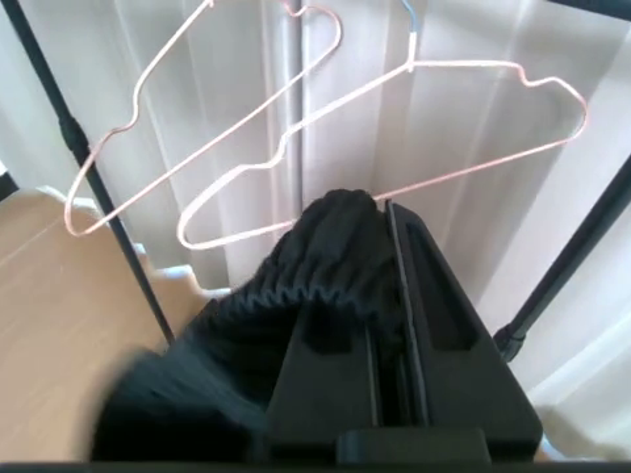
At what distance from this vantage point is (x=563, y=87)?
20.11 inches

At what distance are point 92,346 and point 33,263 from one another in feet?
1.48

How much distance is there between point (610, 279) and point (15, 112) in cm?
170.2

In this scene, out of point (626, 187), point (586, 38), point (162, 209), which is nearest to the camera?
point (626, 187)

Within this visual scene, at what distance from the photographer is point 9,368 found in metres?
1.33

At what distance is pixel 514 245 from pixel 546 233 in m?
0.06

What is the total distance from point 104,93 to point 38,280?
0.84 m

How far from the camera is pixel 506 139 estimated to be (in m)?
0.60

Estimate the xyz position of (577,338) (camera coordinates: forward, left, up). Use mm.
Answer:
(805, -520, -202)

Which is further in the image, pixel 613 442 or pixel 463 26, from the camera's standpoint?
pixel 613 442

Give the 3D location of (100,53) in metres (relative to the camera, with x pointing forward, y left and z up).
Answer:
(0.943, 0.461, 0.396)

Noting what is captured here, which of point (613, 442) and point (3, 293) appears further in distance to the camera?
point (3, 293)

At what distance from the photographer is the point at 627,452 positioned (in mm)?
981

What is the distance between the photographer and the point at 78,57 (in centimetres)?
99.9

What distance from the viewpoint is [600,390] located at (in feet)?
2.94

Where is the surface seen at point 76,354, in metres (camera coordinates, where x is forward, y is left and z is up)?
(1.364, 0.738, -0.366)

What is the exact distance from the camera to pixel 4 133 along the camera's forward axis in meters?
1.61

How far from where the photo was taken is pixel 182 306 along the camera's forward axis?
148.5 cm

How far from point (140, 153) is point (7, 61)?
0.47m

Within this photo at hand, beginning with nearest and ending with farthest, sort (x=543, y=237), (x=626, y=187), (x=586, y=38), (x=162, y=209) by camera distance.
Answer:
(x=626, y=187) → (x=586, y=38) → (x=543, y=237) → (x=162, y=209)

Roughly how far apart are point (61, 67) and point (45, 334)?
83.4cm

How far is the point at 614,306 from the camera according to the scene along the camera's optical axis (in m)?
0.70

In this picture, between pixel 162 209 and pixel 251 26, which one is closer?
pixel 251 26
